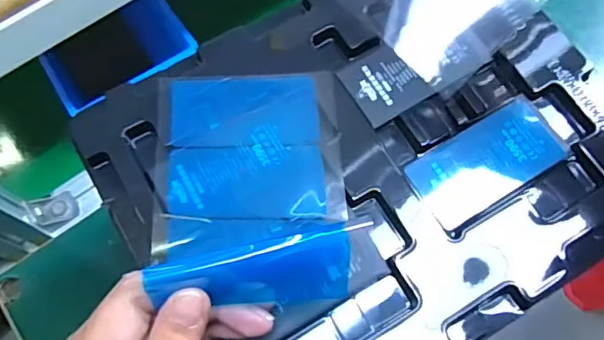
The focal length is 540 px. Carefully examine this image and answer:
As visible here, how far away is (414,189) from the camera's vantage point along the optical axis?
29.9 centimetres

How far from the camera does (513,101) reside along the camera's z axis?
0.316 m

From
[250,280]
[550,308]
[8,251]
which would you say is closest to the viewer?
[250,280]

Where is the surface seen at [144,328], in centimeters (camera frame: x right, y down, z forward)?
(-6.5, 6.5, 22.1)

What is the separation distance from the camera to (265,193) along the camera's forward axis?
0.297 meters

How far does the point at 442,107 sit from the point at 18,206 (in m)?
0.375

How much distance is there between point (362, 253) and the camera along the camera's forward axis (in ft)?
0.935

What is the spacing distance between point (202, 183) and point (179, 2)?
304 millimetres

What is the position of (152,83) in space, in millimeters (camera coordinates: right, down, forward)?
(-86, -49, 311)

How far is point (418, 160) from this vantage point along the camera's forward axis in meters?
0.307

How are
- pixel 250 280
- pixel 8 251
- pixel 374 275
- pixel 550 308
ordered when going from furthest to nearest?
pixel 550 308 > pixel 8 251 > pixel 374 275 > pixel 250 280

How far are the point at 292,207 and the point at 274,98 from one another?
67 mm

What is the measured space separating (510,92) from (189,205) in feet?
0.645

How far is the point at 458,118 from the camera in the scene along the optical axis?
1.037 ft

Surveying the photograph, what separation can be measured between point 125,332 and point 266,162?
0.123 meters

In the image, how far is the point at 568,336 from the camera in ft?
4.133

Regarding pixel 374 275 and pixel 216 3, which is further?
pixel 216 3

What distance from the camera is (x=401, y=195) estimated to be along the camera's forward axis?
29.8cm

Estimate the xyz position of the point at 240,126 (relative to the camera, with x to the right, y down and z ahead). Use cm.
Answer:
(-3.5, -2.5, 31.2)

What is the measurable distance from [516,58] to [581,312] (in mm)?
1128

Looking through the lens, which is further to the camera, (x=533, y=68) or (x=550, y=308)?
(x=550, y=308)

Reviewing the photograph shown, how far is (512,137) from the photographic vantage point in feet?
1.012
